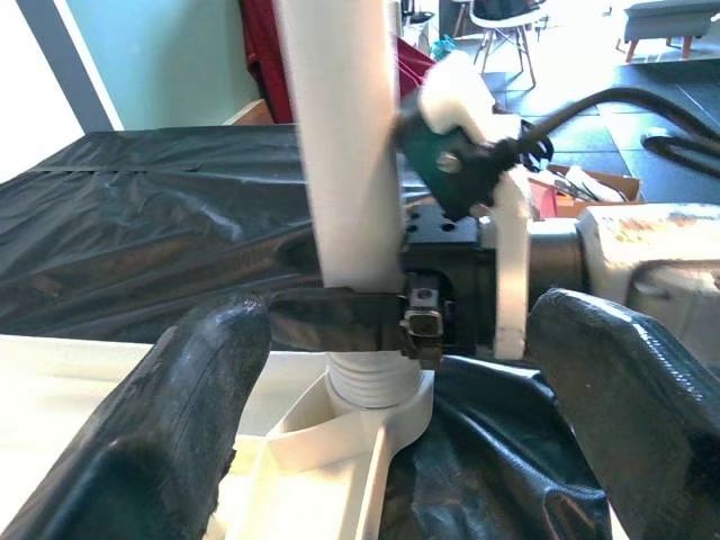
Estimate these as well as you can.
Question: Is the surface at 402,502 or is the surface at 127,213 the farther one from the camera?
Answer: surface at 127,213

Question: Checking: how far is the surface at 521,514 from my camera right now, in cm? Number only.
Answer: 19.6

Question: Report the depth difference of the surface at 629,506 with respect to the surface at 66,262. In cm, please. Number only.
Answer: -39.5

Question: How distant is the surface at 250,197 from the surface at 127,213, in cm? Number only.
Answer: 15.6

